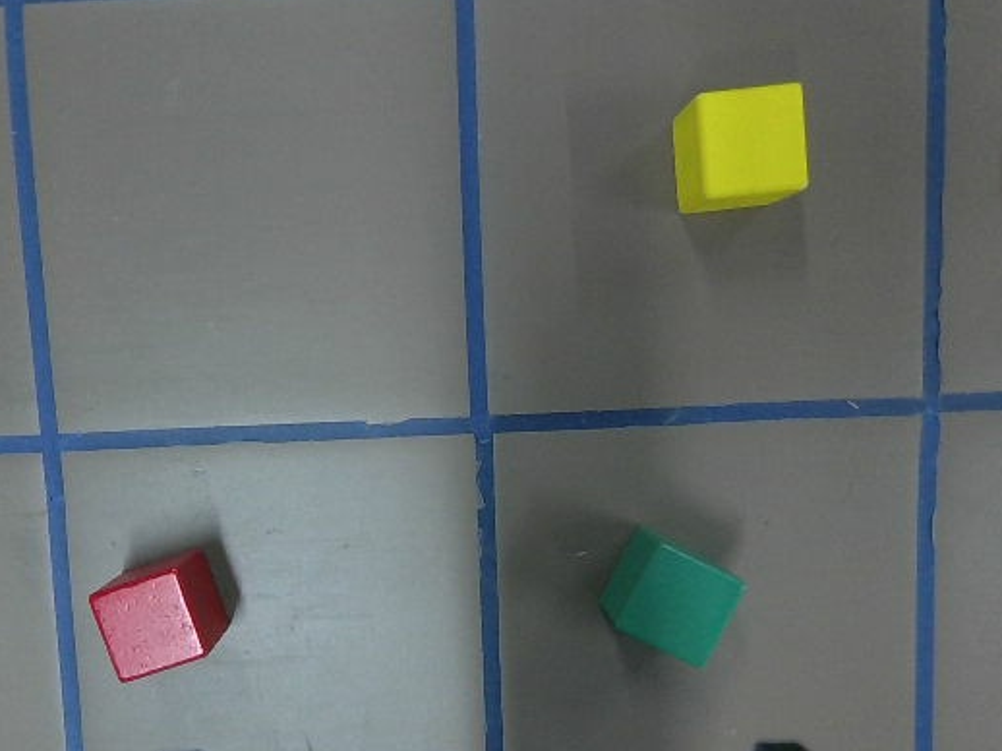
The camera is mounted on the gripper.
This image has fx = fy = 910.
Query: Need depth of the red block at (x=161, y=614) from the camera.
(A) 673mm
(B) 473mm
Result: B
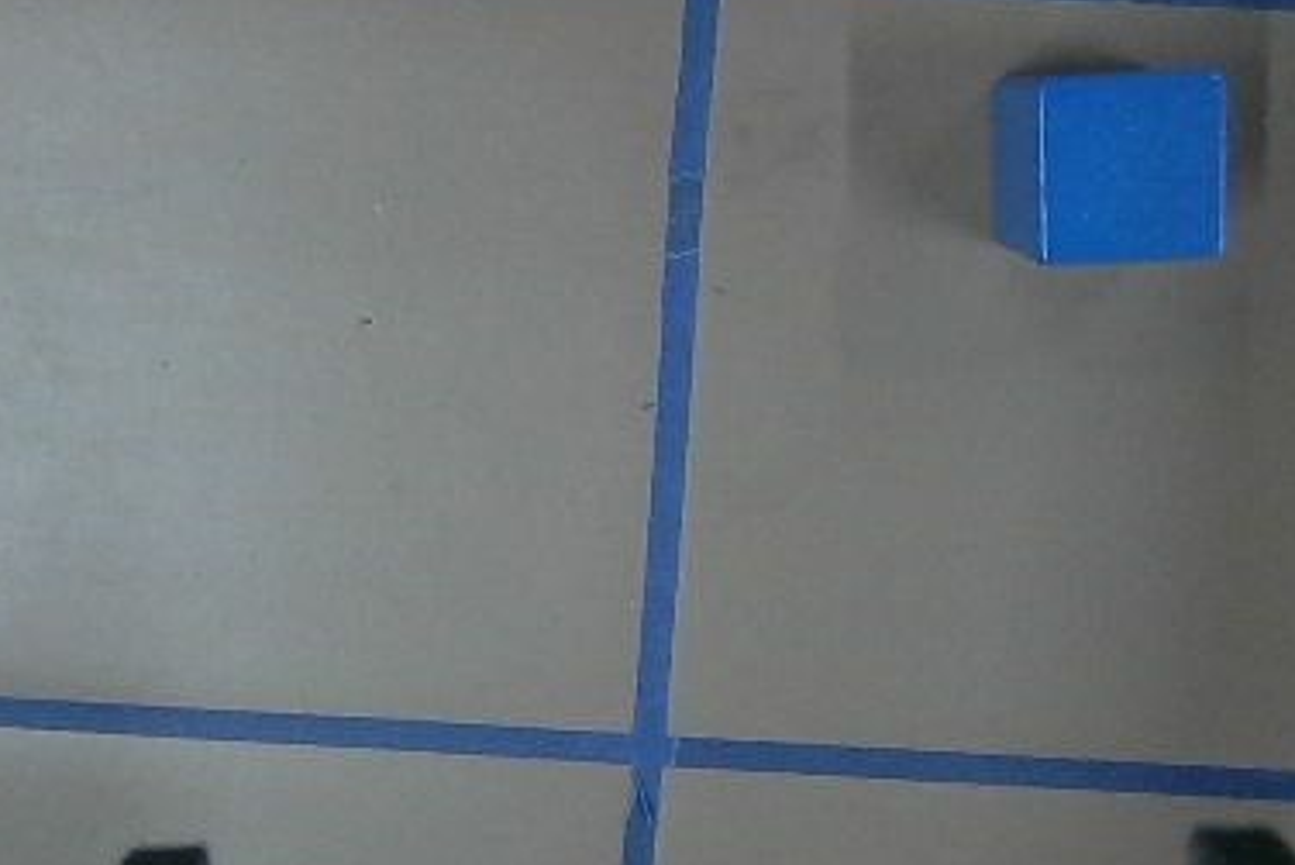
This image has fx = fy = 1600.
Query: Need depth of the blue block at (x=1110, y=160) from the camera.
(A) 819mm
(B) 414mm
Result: B
